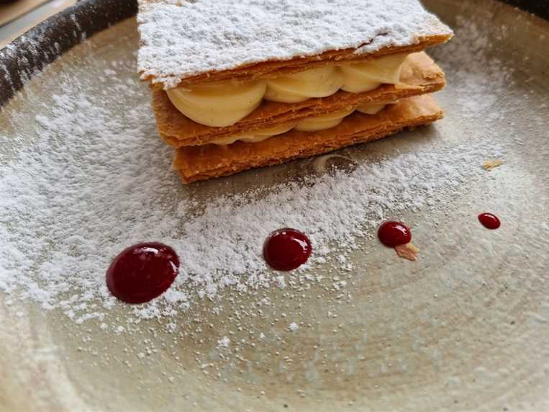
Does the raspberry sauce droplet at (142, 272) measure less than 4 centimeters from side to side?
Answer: yes
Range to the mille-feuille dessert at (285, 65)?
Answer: Close to 22.0 centimeters.
